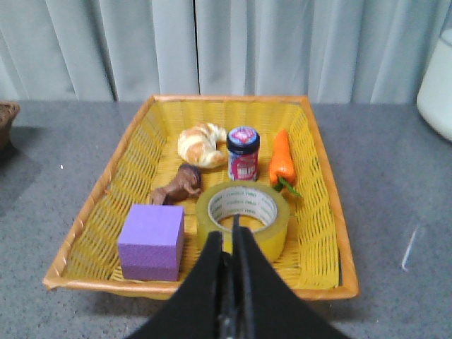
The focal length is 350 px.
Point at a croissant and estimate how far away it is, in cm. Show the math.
Location: (201, 145)
Edge pixels: (176, 146), (217, 146)
Size in the image = 217 - 176 = 41 px
Real size: about 6.7 cm
Distance from the camera = focal length * real size / size in the image = 350 * 6.7 / 41 = 57.2 cm
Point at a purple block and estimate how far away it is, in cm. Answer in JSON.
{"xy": [152, 242], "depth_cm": 35.5}
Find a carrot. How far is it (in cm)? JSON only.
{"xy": [282, 161], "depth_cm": 50.7}
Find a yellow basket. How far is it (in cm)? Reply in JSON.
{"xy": [321, 212], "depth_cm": 41.7}
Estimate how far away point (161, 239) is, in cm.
35.8
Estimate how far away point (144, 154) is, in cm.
54.4
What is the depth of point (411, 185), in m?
0.534
